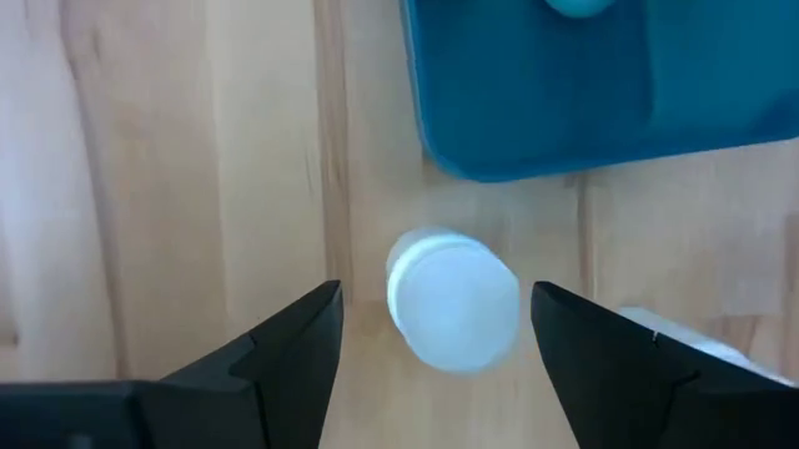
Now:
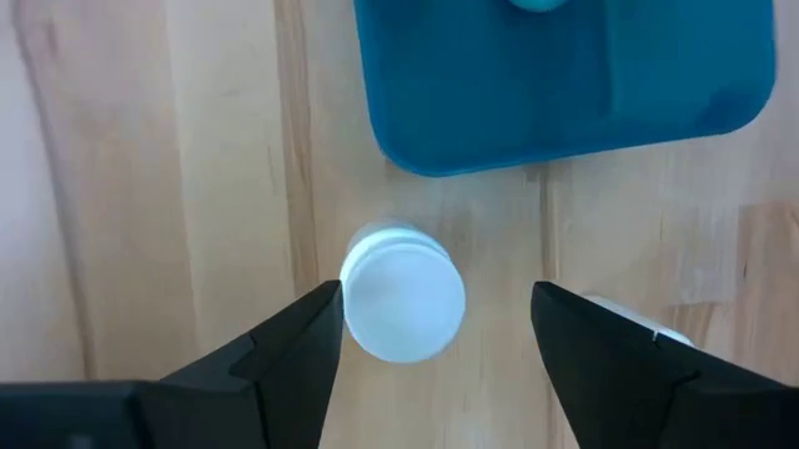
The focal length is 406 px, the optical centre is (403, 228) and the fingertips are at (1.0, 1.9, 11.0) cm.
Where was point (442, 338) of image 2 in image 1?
[496, 347]
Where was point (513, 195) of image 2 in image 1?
[550, 201]
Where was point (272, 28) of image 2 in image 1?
[311, 30]
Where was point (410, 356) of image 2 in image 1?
[462, 363]
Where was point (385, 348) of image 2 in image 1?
[438, 355]
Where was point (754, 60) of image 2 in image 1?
out of view
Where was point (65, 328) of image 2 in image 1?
[101, 330]
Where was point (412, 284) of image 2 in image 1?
[465, 291]
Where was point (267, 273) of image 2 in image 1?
[303, 279]
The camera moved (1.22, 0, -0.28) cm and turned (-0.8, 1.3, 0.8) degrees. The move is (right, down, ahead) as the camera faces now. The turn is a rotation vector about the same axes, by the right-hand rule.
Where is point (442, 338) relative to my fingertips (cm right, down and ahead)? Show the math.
In image 1: (496, 347)
Lens distortion: small
Without the rotation = (496, 347) rotated by (0.8, -1.3, -0.8) degrees = (488, 339)
Shift in x = 488 - 442 = 46 px
Pixels from centre = 488 - 403 = 85 px
Depth = (focal length * move right - pixels from centre * move ahead) / shift = (406 * 1.22 - 85 * (-0.28)) / 46 = (495.32 - (-23.8)) / 46 = 519.12 / 46 = 11.3 cm
Right of the camera = (x - centre x) * depth / focal length = (442 - 403) * 11.3 / 406 = 1.1 cm
Down from the camera = (y - centre y) * depth / focal length = (338 - 228) * 11.3 / 406 = 3.1 cm
Offset = (right, down, depth) - fingertips = (1.1, 3.1, 11.3) - (1.0, 1.9, 11.0) = (0.1, 1.2, 0.3) cm
Would closing now pinch that exact spot? maybe
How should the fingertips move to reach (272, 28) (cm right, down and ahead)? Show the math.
In image 1: (311, 30)
Lens distortion: small
Without the rotation = (311, 30) rotated by (0.8, -1.3, -0.8) degrees = (298, 23)
Shift in x = 298 - 272 = 26 px
Pixels from centre = 298 - 403 = -105 px
Depth = (focal length * move right - pixels from centre * move ahead) / shift = (406 * 1.22 - (-105) * (-0.28)) / 26 = (495.32 - 29.4) / 26 = 465.92 / 26 = 17.9 cm
Right of the camera ~ -5.8 cm
Down from the camera ~ -9.0 cm
Offset = (right, down, depth) - fingertips = (-5.8, -9.0, 17.9) - (1.0, 1.9, 11.0) = (-6.8, -10.9, 6.9) cm
Would closing now pinch that exact spot? no
